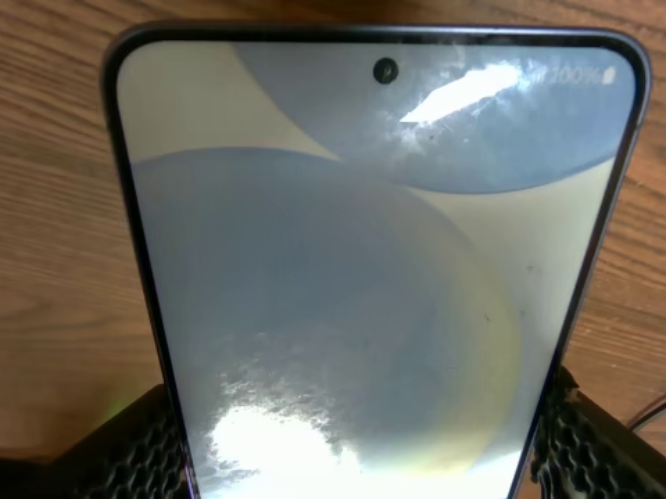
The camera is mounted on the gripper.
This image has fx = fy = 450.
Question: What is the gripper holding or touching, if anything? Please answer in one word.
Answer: Phone

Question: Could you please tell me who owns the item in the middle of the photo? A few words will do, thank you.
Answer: The photo can't show that.

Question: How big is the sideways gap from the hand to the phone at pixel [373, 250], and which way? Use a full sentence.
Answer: The lateral shift required before the jaws line up with the phone at pixel [373, 250] is 0.6 cm to the right.

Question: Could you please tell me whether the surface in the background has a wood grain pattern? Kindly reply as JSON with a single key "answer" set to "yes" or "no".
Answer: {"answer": "yes"}

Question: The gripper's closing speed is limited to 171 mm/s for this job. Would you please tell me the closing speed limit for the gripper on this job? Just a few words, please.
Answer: 171 mm/s

